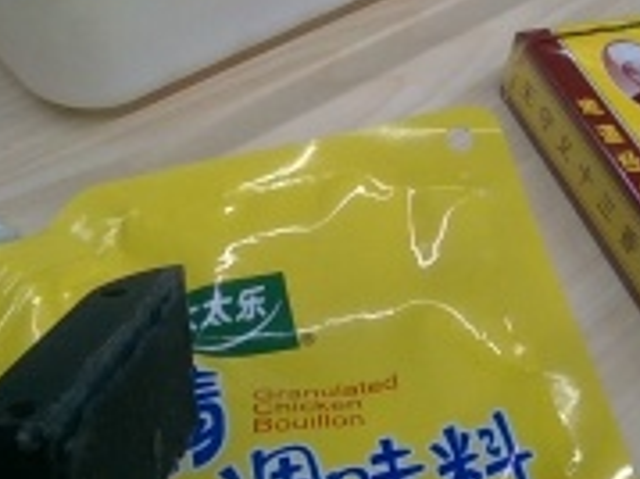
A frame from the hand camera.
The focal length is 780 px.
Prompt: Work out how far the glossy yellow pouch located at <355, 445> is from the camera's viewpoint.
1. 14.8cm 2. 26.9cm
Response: 1.

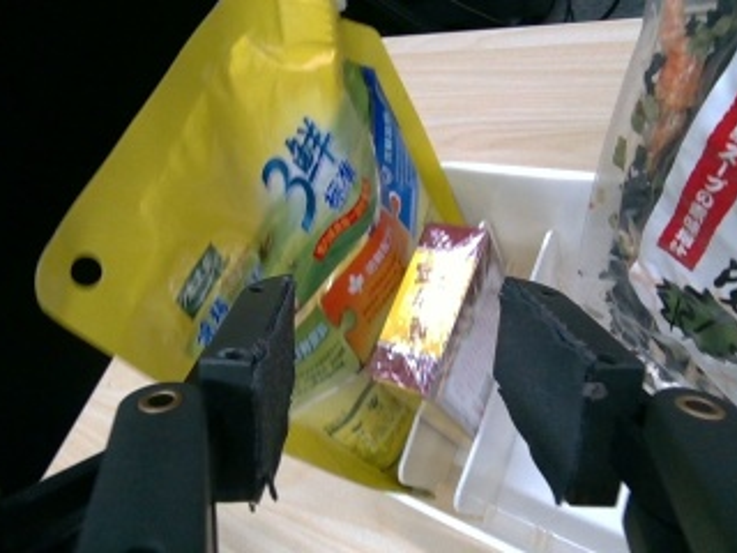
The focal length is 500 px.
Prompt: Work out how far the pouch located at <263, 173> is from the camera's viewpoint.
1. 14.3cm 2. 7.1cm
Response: 1.

